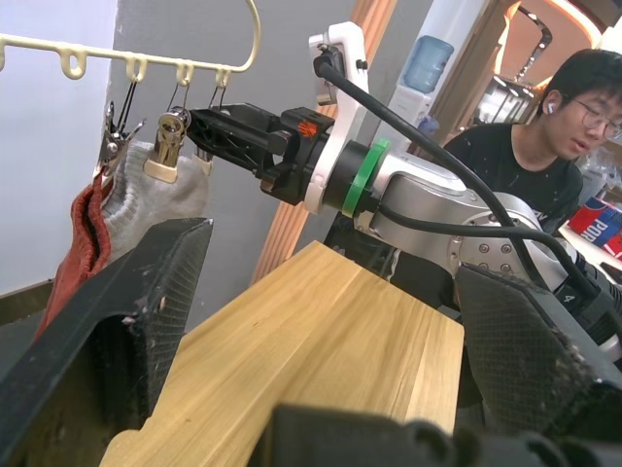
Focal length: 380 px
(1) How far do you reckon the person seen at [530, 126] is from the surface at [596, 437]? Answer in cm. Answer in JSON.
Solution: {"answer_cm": 105.0}
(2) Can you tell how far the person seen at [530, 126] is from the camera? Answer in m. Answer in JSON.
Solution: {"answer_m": 0.937}
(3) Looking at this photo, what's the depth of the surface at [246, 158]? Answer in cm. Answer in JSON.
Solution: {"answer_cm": 25.5}
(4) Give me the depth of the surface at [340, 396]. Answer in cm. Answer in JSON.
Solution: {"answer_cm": 43.8}
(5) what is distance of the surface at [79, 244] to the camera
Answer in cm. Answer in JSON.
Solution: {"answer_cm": 23.2}
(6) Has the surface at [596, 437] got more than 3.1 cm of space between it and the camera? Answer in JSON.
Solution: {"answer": true}
